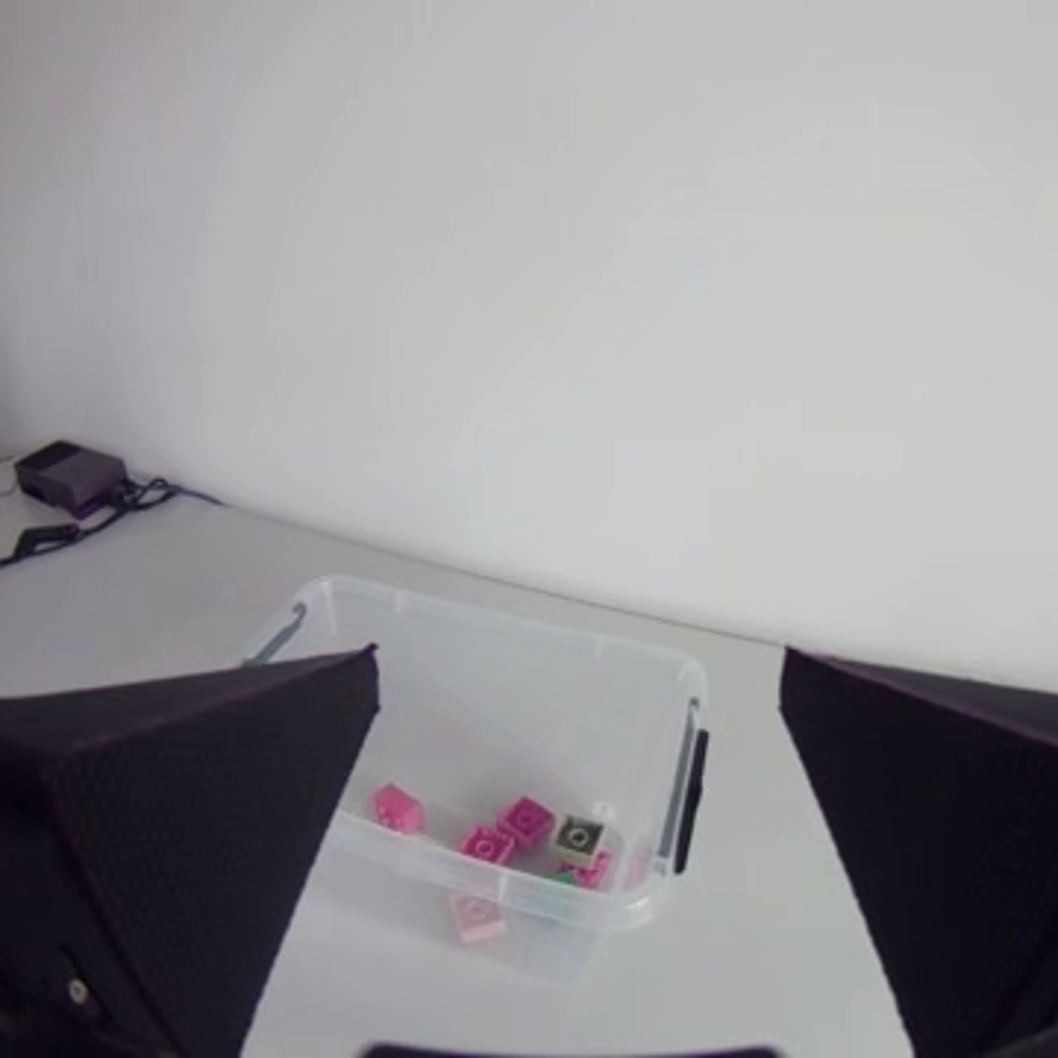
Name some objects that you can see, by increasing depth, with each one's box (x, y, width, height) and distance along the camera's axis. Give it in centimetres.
- pink cube: [450, 893, 58, 50]; 39.0 cm
- pink cube: [458, 826, 59, 38]; 42.9 cm
- pink cube: [370, 785, 53, 50]; 44.5 cm
- pink cube: [500, 796, 55, 53]; 45.4 cm
- clear plastic bin: [247, 576, 458, 362]; 46.3 cm

